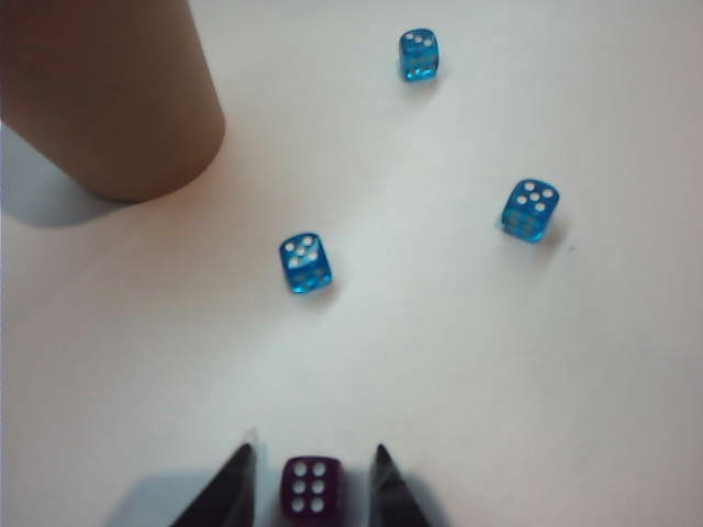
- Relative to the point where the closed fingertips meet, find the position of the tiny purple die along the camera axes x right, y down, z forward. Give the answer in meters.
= (-0.001, 0.007, 0.011)
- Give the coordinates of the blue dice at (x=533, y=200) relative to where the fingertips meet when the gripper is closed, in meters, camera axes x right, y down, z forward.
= (0.054, -0.055, 0.034)
